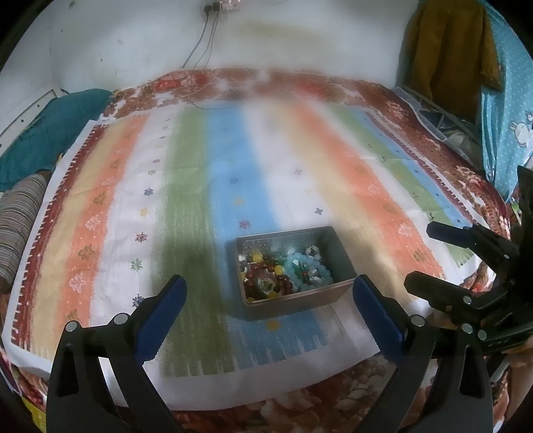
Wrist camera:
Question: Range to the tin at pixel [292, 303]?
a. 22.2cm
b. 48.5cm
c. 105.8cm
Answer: a.

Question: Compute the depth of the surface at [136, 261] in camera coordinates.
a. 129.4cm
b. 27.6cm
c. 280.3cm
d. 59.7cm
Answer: b.

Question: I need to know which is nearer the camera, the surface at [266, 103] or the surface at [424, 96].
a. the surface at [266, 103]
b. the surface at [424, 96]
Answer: a.

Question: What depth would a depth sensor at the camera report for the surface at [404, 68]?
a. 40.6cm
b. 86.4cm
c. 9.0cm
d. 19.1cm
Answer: b.

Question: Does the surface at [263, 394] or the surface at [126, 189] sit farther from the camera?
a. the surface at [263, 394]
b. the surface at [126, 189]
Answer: b.

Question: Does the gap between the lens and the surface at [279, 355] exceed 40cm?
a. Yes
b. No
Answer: b.

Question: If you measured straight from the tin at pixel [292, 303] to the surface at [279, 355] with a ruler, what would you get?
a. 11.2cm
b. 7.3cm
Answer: b.

